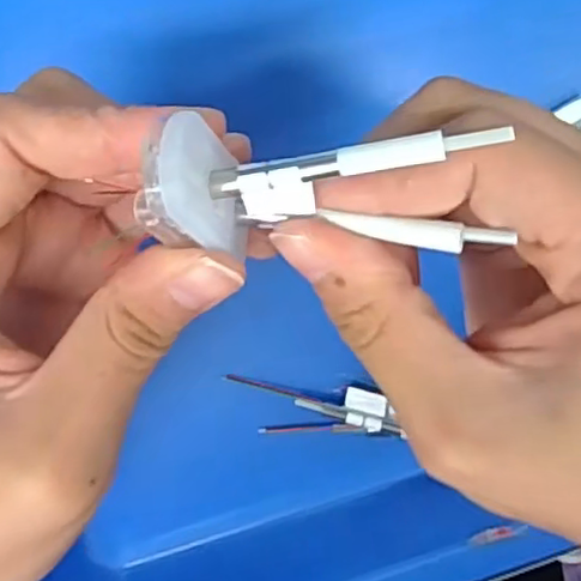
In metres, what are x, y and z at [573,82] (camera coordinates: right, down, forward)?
(0.103, -0.076, 0.256)

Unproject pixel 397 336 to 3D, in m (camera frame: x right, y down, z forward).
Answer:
(0.021, 0.007, 0.147)

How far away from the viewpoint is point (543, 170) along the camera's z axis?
0.416 feet

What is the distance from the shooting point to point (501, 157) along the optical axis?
0.128m

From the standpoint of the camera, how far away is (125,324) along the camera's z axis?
0.149 m

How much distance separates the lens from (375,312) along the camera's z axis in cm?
14.7

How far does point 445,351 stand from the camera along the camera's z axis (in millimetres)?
148

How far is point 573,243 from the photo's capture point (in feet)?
0.422

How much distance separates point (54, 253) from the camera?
0.567 feet

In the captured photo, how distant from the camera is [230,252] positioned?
5.88 inches

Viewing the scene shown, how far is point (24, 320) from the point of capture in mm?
173
